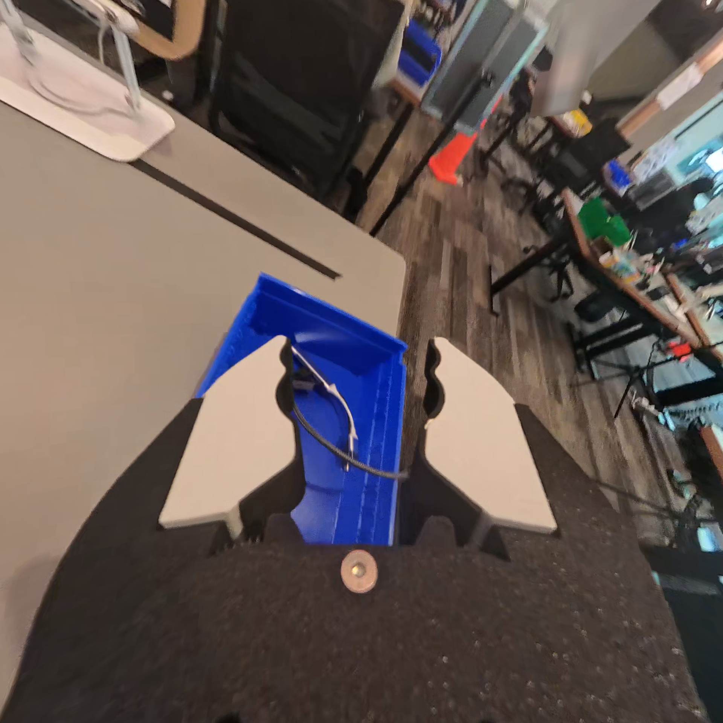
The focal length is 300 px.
| the spot at pixel x=15, y=152 compared to the spot at pixel x=560, y=468, nearer | The spot at pixel x=560, y=468 |
| the spot at pixel x=206, y=101 depth from viewpoint | 5.6 feet |
| range offset the spot at pixel x=481, y=361 behind the spot at pixel x=51, y=70 | 5.0 feet |
| distance the spot at pixel x=51, y=70 to the spot at pixel x=481, y=361 | 6.5 feet |
| the spot at pixel x=719, y=331 → the spot at pixel x=423, y=2 length | 12.2 feet |
